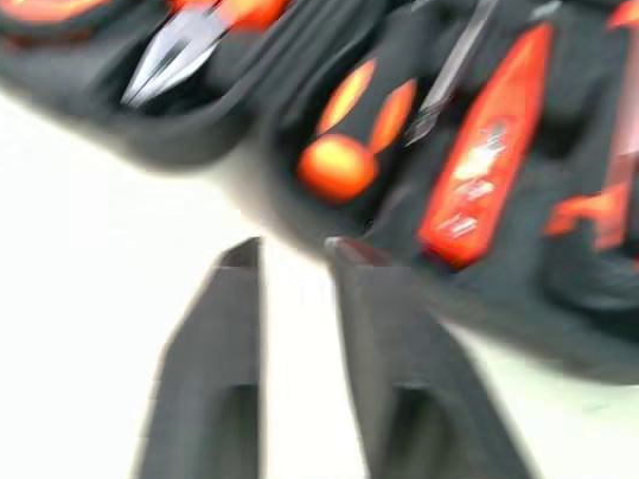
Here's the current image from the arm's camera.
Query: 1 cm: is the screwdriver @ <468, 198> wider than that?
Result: yes
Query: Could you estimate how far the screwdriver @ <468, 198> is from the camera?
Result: Somewhere near 13.1 cm.
